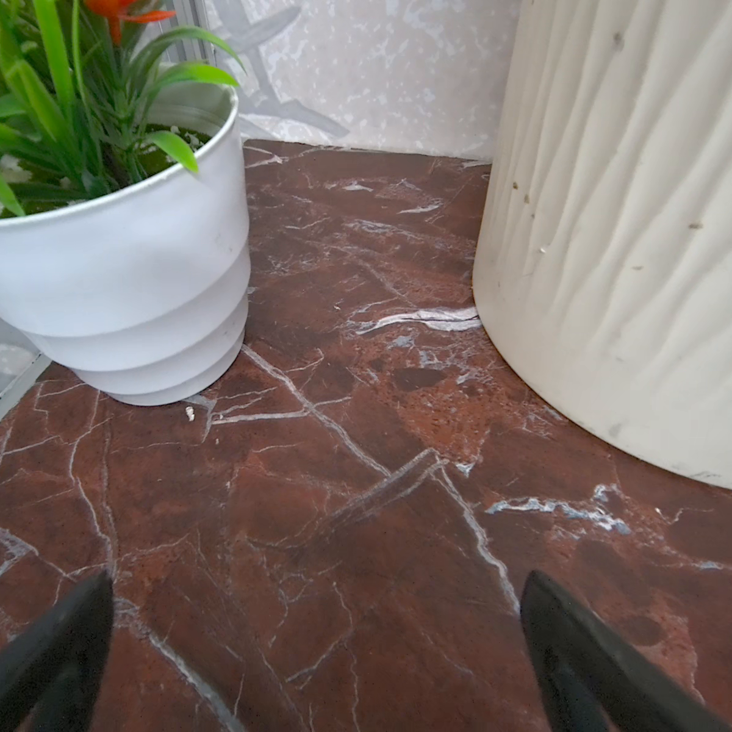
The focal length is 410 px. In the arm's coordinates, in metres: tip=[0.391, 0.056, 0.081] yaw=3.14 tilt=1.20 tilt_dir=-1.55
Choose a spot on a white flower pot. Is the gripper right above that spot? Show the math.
White flower pot: pixel (111, 279)
Where the gripper would land: (325, 660)
Error right in the image ≈ -0.066 m
Error up in the image ≈ 0.089 m
Image right, in the arm's axes = (cos(yaw), sin(yaw)) = (cos(3.14), sin(3.14)) = (-1.000, 0.002)
Image up, in the arm's axes = (-sin(yaw), cos(yaw)) = (-0.002, -1.000)
Move = error right · image right + error up · image up = -0.066 · (-1.000, 0.002) + 0.089 · (-0.002, -1.000) = (0.066, -0.089) m
Target = tip + move = (0.391, 0.056) + (0.066, -0.089) = (0.457, -0.033) m
Length of the move = √(0.066² + (-0.089)²) = 0.111 m
Lined up (within 0.02 m)? 0.111 ≥ 0.02, so no
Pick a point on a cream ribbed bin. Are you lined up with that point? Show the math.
Cream ribbed bin: pixel (694, 242)
Where the gripper would land: (325, 660)
Error right in the image ≈ 0.116 m
Error up in the image ≈ 0.078 m
Image right, in the arm's axes = (cos(yaw), sin(yaw)) = (cos(3.14), sin(3.14)) = (-1.000, 0.002)
Image up, in the arm's axes = (-sin(yaw), cos(yaw)) = (-0.002, -1.000)
Move = error right · image right + error up · image up = 0.116 · (-1.000, 0.002) + 0.078 · (-0.002, -1.000) = (-0.116, -0.078) m
Target = tip + move = (0.391, 0.056) + (-0.116, -0.078) = (0.275, -0.022) m
Length of the move = √((-0.116)² + (-0.078)²) = 0.140 m
Lined up (within 0.02 m)? 0.140 ≥ 0.02, so no
